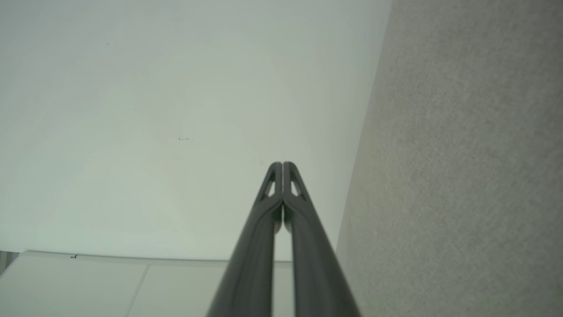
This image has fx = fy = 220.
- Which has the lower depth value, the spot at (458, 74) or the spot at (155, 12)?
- The spot at (458, 74)
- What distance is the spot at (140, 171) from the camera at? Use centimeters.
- About 60.8 centimetres
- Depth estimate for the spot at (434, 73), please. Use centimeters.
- About 18.6 centimetres
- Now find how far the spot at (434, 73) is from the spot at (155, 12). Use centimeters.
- About 51.1 centimetres
